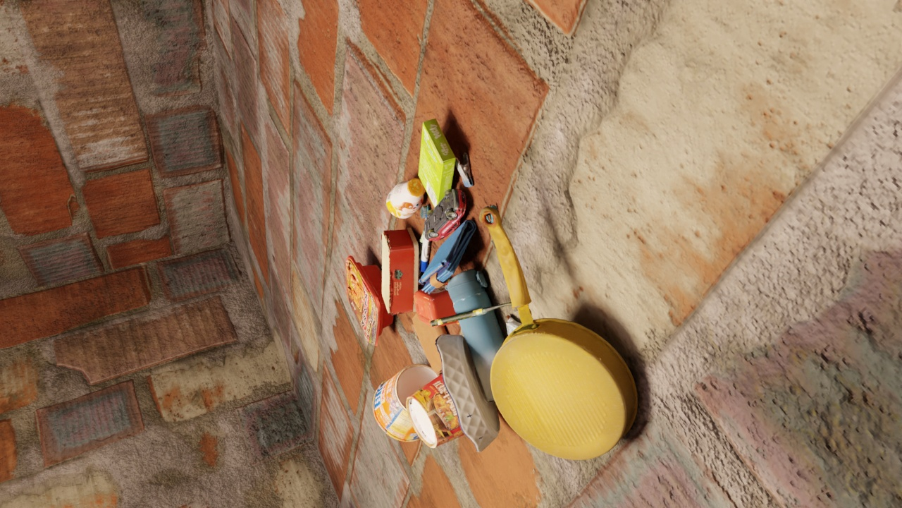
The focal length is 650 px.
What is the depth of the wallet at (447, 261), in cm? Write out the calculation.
Edge pixels: (472, 219), (425, 292)
Physical size ≈ 14.9 cm
Size in pixels = √((472 - 425)² + (292 - 219)²) = 87 px
Distance from the camera = focal length · physical size / size in pixels = 650 · 14.9 / 87 = 111.3 cm
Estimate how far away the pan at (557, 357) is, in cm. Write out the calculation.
Edge pixels: (479, 216), (638, 405)
Physical size ≈ 32.9 cm
Size in pixels = √((638 - 479)² + (405 - 216)²) = 247 px
Distance from the camera = focal length · physical size / size in pixels = 650 · 32.9 / 247 = 86.6 cm
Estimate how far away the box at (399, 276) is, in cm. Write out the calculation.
Edge pixels: (399, 229), (399, 313)
Physical size ≈ 17.2 cm
Size in pixels = 313 - 229 = 84 px
Distance from the camera = focal length · physical size / size in pixels = 650 · 17.2 / 84 = 133.1 cm
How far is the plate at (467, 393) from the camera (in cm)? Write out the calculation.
Edge pixels: (446, 334), (488, 446)
Physical size ≈ 20.5 cm
Size in pixels = √((488 - 446)² + (446 - 334)²) = 120 px
Distance from the camera = focal length · physical size / size in pixels = 650 · 20.5 / 120 = 111.0 cm
